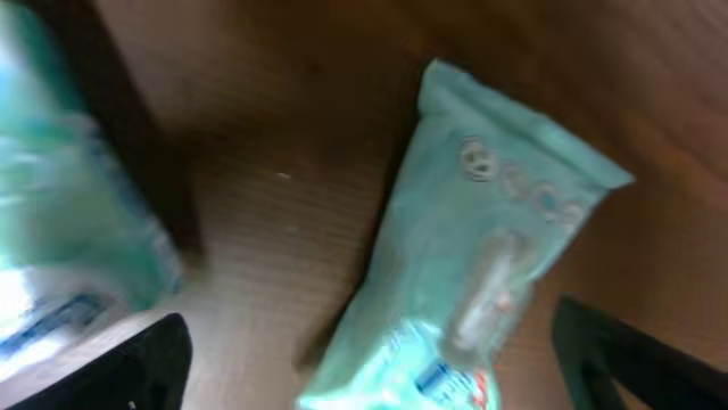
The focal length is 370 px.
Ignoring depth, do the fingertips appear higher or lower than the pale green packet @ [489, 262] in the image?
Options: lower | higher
lower
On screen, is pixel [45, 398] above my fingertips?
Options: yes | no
no
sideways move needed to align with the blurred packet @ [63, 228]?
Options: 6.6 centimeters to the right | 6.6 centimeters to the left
6.6 centimeters to the left
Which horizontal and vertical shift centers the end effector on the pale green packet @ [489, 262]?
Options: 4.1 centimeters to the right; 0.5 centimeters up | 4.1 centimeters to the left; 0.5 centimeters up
4.1 centimeters to the right; 0.5 centimeters up
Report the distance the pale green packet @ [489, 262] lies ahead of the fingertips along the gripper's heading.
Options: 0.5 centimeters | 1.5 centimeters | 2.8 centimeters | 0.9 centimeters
2.8 centimeters
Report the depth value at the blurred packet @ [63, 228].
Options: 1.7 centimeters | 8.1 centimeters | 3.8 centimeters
8.1 centimeters
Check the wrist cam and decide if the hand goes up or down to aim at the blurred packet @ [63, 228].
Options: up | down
up
